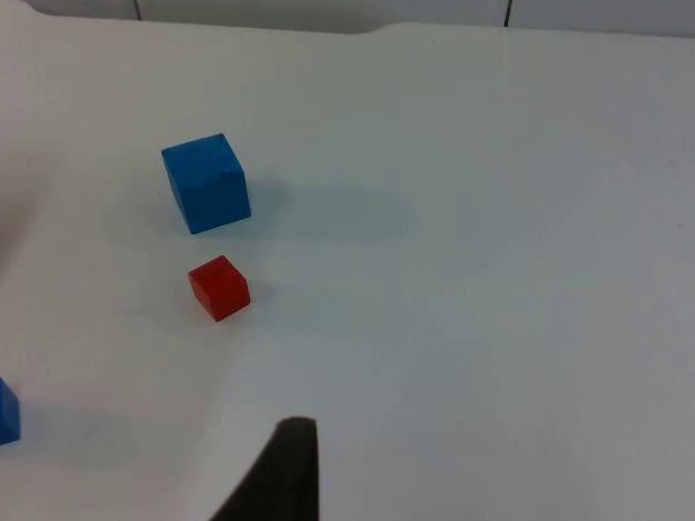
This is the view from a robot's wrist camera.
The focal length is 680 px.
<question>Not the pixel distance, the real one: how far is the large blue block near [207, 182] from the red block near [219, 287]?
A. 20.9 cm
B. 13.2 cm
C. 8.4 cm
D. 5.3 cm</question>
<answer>C.</answer>
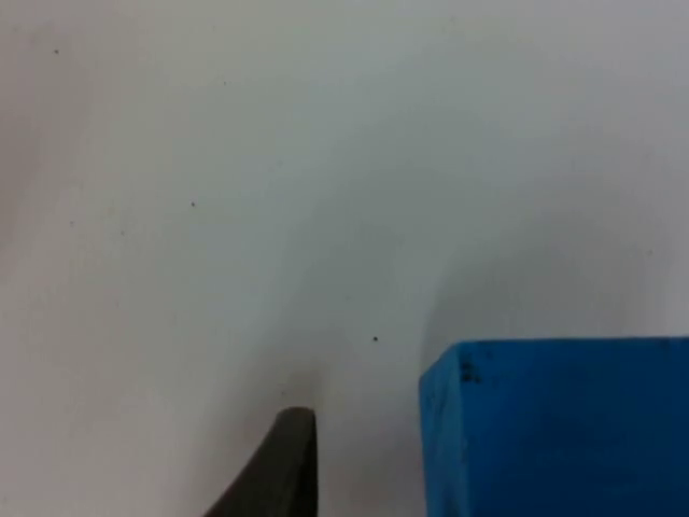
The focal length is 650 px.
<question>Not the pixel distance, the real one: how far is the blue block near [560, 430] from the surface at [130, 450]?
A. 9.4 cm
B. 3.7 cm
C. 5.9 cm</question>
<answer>A.</answer>
